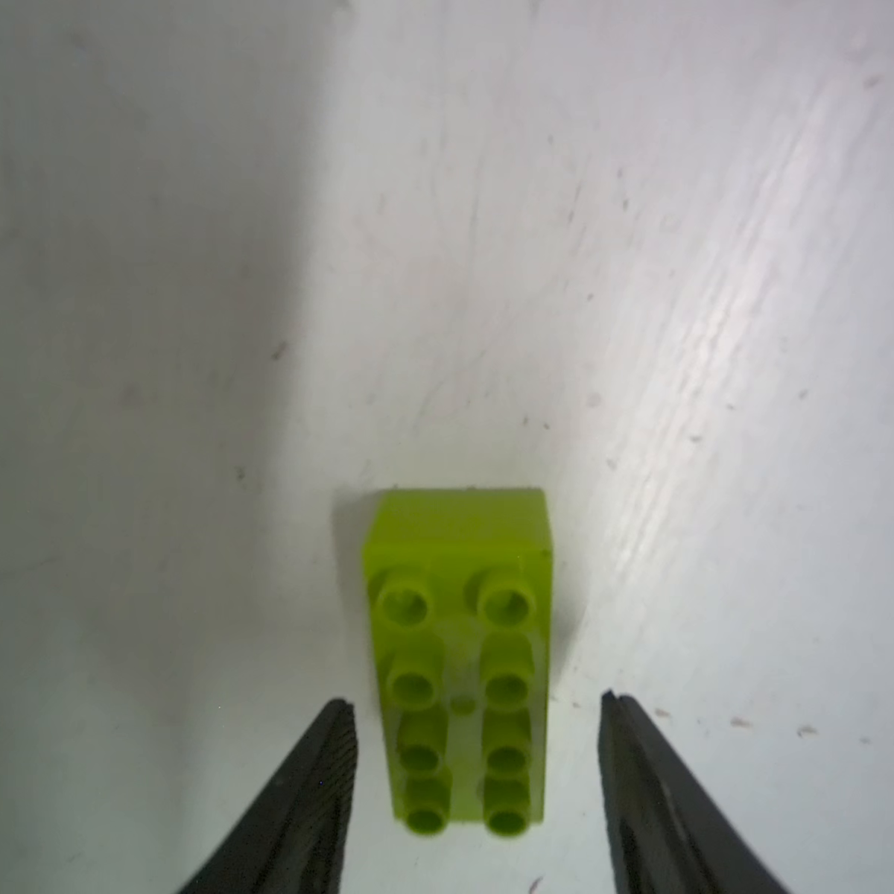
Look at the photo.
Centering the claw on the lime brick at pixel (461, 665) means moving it 4 mm left and 14 mm up.
